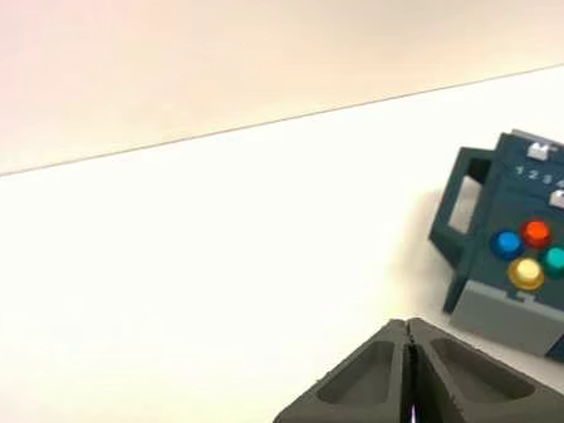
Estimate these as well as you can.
From the lens, point [181, 82] is about 0.643 m away.
Between point [127, 364] and point [99, 206], the greater distance from the camera belongs to point [99, 206].
In camera coordinates, point [530, 355] has a depth of 0.505 m.
